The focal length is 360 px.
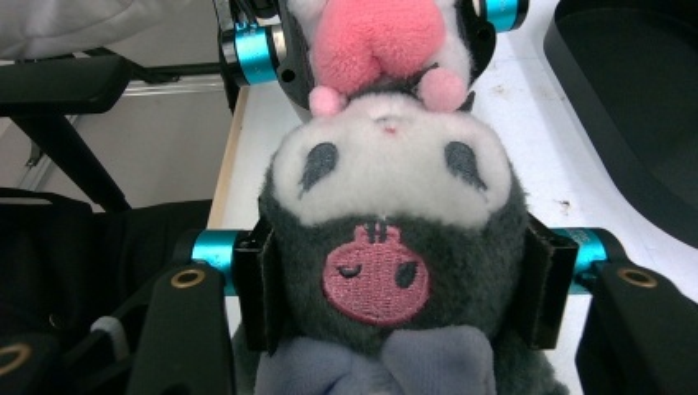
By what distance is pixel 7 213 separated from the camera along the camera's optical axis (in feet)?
1.19

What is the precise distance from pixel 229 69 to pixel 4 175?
174.8 cm

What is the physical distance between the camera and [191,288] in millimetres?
63

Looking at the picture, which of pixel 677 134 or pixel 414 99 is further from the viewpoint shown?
pixel 677 134

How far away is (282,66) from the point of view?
0.312 ft

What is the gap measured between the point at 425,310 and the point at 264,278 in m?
0.03

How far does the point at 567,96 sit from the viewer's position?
1.042 ft

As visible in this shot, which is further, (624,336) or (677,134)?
(677,134)

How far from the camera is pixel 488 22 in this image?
3.88 inches

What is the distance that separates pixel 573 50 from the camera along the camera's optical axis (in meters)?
0.35

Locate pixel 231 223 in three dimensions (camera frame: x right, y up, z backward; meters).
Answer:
(-0.091, -0.020, -0.277)

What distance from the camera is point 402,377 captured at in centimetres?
5.4

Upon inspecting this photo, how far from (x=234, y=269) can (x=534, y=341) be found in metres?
0.06

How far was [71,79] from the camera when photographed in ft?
1.32

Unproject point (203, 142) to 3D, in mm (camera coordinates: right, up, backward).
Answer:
(-514, 193, -1259)

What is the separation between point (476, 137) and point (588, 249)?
0.116 feet

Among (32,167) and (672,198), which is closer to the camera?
(672,198)
